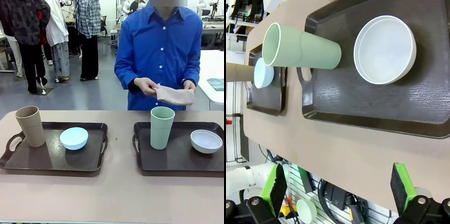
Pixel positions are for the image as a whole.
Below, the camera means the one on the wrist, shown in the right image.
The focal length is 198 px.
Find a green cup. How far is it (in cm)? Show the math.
Pixel: (306, 49)
Edge pixels: (296, 67), (307, 32)
Span in pixels = sqrt((307 - 296)^2 + (67 - 32)^2) = 37 px
True span ≈ 7.2 cm
Distance = focal length * true span / span in pixels = 198 * 7.2 / 37 = 38.5 cm
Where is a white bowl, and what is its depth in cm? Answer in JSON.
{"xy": [385, 49], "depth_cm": 33.4}
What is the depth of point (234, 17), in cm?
240.6
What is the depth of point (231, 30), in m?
3.058
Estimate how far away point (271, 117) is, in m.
0.740
